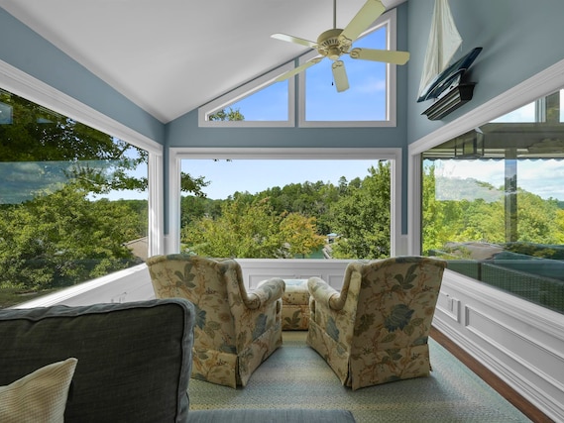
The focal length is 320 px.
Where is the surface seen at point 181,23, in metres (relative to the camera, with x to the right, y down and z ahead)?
(-0.84, -1.58, 2.71)

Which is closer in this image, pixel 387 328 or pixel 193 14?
pixel 387 328

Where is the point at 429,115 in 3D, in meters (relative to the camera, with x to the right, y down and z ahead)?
(1.64, -1.07, 3.57)

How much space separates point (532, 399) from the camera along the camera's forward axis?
2127mm

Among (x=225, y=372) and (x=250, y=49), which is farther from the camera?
(x=250, y=49)

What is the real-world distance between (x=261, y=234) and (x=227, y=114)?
1785mm

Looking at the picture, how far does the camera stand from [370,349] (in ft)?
7.33

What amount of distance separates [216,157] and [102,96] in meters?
1.82

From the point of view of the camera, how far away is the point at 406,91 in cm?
445

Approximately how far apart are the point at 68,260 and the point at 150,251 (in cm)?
169

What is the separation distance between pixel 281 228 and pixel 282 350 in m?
2.10

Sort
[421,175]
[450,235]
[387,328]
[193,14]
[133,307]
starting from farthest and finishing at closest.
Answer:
[421,175]
[450,235]
[193,14]
[387,328]
[133,307]

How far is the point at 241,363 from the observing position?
2.28m

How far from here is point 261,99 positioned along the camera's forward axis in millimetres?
4577

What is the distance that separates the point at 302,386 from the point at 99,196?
2375mm

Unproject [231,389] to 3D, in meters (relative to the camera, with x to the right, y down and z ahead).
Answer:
(-0.35, 1.25, 2.26)

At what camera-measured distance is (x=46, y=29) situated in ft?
7.24

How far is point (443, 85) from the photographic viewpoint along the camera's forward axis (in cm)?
309

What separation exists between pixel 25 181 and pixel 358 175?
3775 mm

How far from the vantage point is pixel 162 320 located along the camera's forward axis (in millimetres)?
900

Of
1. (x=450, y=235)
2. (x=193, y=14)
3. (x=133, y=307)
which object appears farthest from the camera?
(x=450, y=235)

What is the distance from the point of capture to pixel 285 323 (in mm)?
3371

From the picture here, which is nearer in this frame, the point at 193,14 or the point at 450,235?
the point at 193,14
